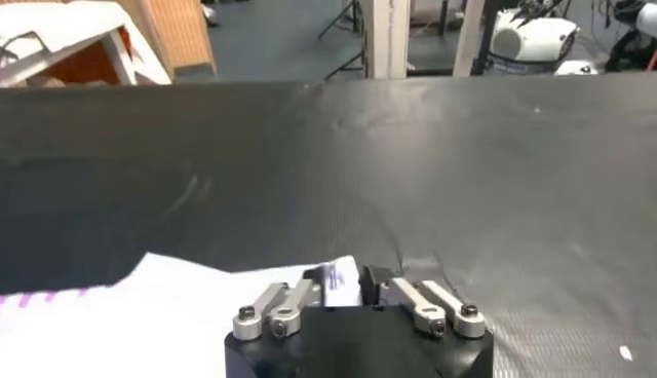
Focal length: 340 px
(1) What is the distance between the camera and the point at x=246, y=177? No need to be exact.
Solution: Maybe 33 cm.
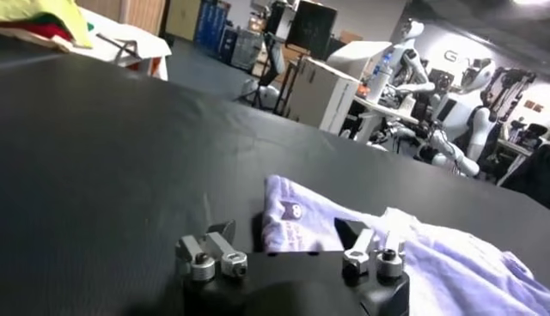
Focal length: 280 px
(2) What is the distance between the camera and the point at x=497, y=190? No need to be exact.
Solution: Maybe 73 cm.
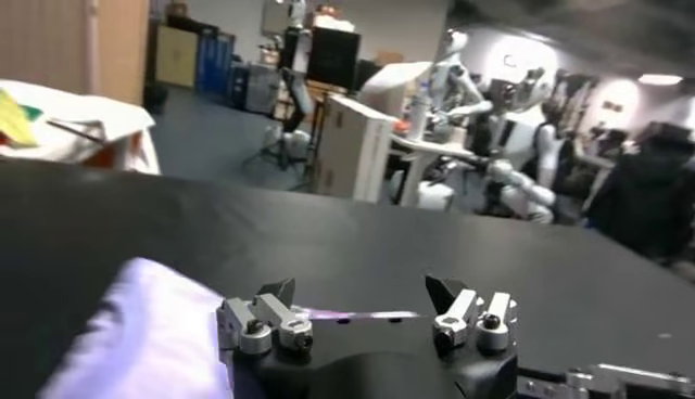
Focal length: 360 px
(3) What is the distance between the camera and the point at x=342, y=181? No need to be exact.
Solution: Maybe 160 cm.
